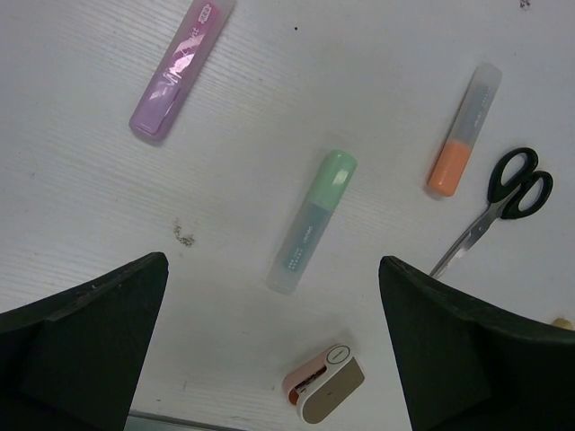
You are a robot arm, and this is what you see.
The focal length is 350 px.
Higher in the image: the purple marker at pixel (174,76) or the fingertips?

The purple marker at pixel (174,76)

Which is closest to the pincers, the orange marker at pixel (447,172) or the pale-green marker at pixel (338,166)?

The pale-green marker

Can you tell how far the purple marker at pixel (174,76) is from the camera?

~22.8 centimeters

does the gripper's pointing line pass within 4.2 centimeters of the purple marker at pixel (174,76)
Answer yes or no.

No

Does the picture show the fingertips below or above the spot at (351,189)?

Below

